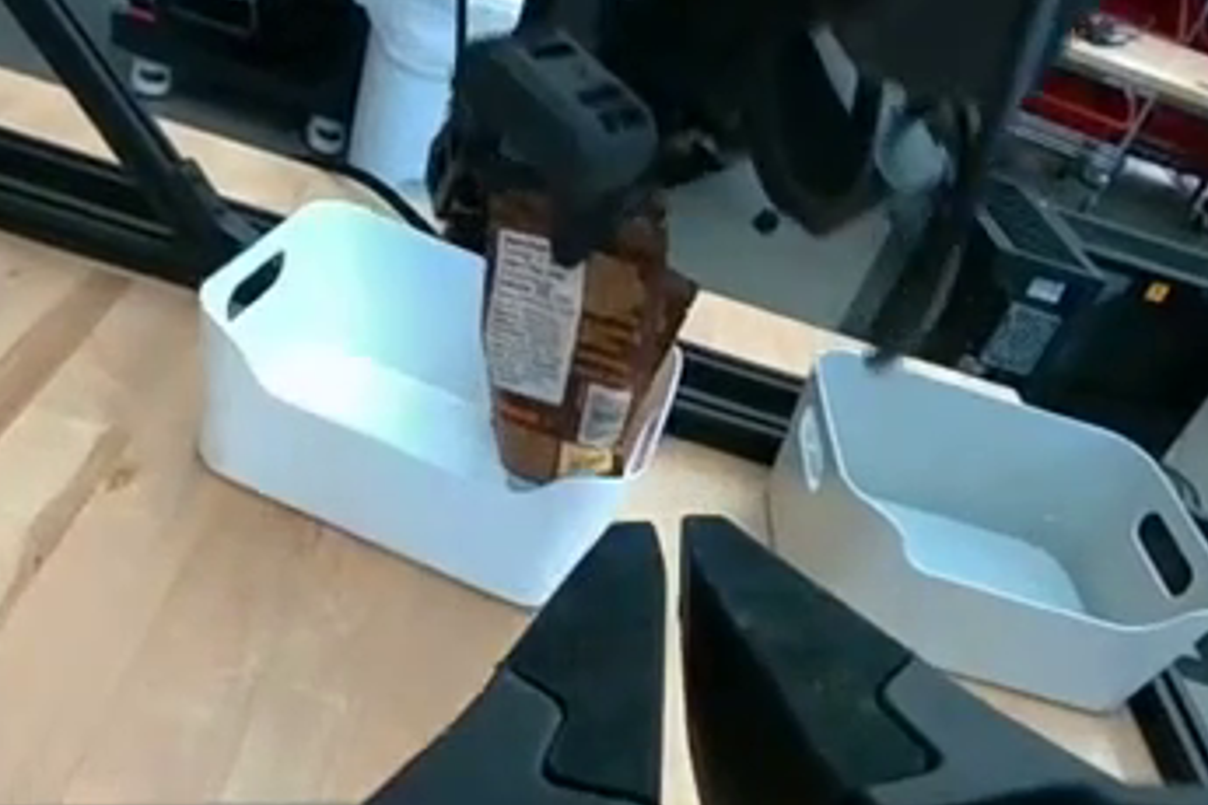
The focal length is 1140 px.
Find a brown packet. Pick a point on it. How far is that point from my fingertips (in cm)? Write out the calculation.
Where the fingertips would meet: pixel (655, 571), depth ~ 10.9 cm
Brown packet: pixel (582, 320), depth ~ 42.9 cm
Ahead = object depth - fingertip depth = 42.9 - 10.9 = 32.0 cm
Right of the fingertips ~ 0.4 cm
Down from the fingertips ~ -4.1 cm
Total distance = sqrt(ahead**2 + right**2 + down**2) = sqrt(32.0**2 + 0.4**2 + (-4.1)**2) = 32.3 cm
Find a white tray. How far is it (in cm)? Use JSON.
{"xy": [316, 348], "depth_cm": 57.2}
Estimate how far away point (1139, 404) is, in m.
2.379
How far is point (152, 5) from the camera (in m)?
2.637
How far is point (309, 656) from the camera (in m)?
0.430
